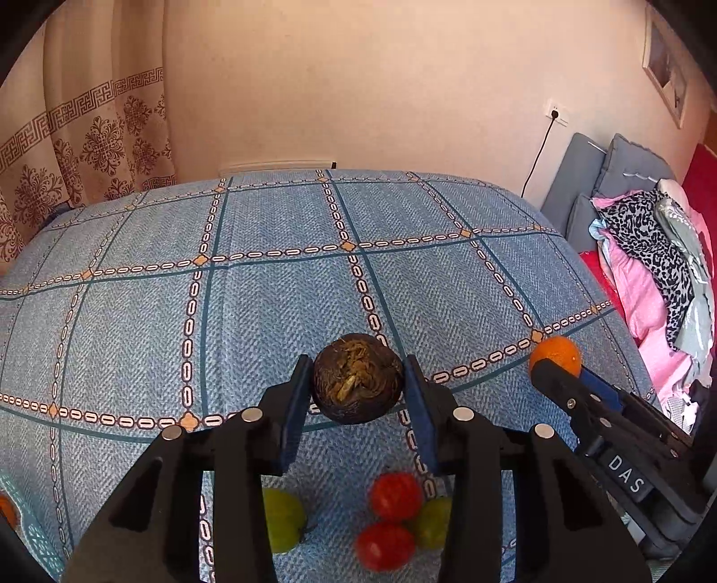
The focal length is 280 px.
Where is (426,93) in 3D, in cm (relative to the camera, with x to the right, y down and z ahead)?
(24.0, -67.6, 72.5)

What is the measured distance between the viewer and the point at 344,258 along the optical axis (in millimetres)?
222

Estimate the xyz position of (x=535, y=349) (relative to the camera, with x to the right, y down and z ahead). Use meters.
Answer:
(0.113, 0.035, 0.144)

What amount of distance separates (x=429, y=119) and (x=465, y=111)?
0.153 m

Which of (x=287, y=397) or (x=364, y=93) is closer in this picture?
(x=287, y=397)

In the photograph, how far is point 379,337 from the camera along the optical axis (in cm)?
17.7

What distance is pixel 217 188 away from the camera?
0.283 metres

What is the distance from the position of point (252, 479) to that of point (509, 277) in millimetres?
248

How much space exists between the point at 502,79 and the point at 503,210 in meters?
0.852

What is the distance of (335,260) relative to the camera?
220 mm

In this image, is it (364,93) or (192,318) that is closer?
(192,318)

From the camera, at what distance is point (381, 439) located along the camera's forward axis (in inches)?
5.44

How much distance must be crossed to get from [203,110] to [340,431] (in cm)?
94.6

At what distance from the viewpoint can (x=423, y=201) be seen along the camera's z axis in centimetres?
30.1

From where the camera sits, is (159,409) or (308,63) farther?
(308,63)

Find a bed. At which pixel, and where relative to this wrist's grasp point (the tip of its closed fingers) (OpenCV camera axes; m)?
(278, 287), offset (-0.055, -0.040, 0.064)

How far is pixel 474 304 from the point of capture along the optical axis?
0.667 ft

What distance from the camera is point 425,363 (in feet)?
0.557
